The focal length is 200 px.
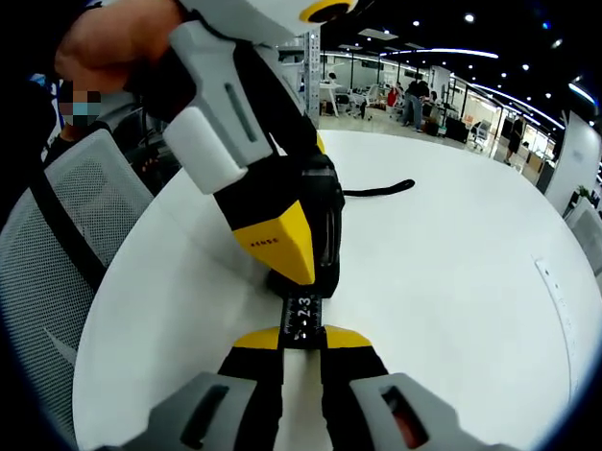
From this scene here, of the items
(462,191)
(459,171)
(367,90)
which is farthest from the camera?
(367,90)

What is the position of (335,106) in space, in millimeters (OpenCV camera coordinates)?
(700, -2463, 3656)

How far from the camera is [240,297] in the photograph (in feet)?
0.468

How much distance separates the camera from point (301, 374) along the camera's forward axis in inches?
3.95

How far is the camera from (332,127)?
3.126 meters

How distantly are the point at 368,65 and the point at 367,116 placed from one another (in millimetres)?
1898

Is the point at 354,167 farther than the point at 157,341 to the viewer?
Yes

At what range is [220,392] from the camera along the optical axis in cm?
4.7

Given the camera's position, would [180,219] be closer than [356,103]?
Yes

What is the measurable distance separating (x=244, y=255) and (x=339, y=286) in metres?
0.086

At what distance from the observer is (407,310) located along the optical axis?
12.9 centimetres

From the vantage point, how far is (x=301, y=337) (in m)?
0.106

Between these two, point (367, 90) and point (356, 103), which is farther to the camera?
point (367, 90)

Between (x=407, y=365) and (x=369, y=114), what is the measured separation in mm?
4973

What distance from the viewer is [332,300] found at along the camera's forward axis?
141mm

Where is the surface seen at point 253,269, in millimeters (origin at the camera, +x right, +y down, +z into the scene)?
(-39, 36, 163)

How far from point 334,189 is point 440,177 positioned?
30.4 cm

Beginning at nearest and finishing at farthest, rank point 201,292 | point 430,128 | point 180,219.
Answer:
point 201,292 → point 180,219 → point 430,128

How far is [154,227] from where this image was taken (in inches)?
8.09

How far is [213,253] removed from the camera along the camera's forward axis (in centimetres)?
17.6

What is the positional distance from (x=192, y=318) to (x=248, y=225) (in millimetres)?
104

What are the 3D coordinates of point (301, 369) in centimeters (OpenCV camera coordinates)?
(0.0, 8.9, 10.3)

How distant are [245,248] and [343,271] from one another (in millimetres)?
98
